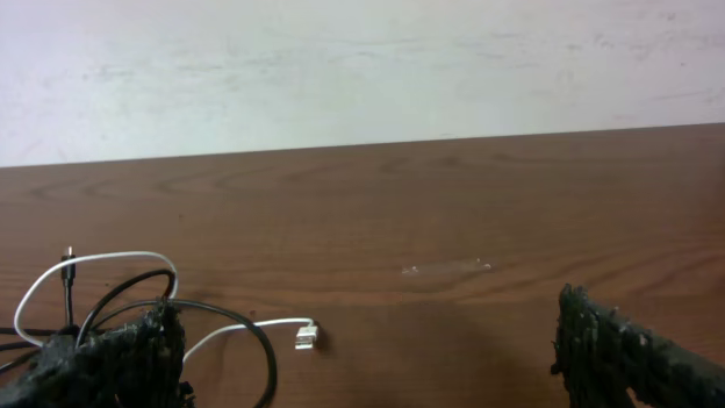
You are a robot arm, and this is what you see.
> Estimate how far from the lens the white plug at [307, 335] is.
0.302 m
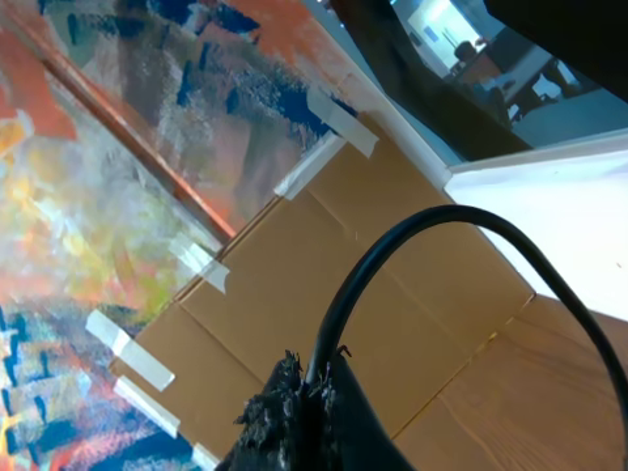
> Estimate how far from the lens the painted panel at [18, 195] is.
0.911 m
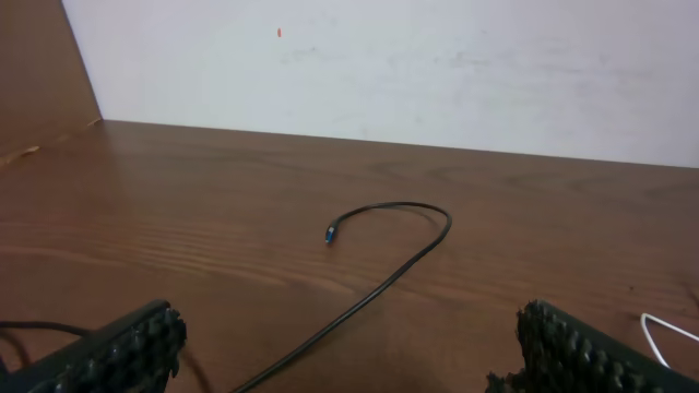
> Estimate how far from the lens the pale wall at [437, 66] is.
0.543 m
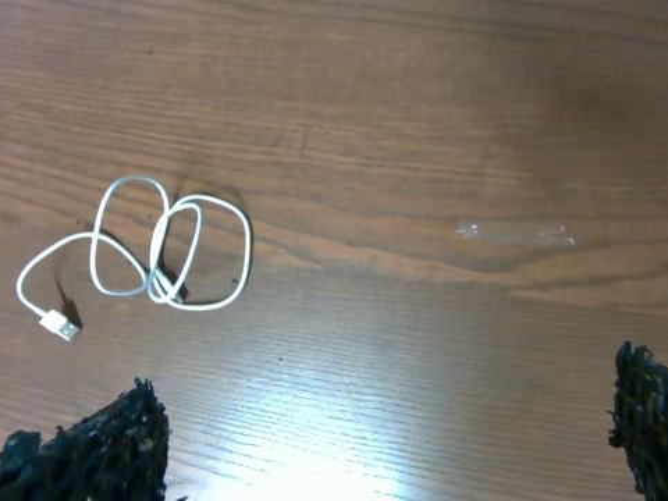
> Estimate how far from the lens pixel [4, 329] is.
0.407 m
